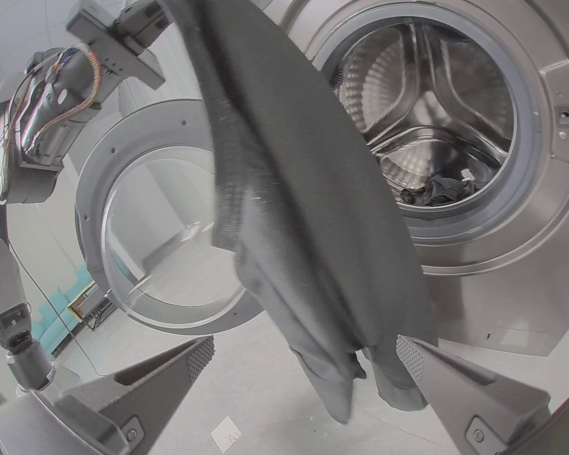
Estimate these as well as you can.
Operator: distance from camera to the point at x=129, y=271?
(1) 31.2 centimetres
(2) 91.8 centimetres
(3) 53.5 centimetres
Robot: (1)
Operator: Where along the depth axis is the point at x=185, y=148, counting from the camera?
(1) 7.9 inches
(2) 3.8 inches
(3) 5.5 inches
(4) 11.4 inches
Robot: (4)
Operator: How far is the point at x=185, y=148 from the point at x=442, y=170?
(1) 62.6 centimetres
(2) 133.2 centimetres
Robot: (1)
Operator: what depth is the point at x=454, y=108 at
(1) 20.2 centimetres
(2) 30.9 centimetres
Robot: (2)
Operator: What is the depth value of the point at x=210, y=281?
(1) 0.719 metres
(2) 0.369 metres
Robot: (2)
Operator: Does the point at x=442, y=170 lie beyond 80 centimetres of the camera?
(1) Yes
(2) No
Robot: (2)
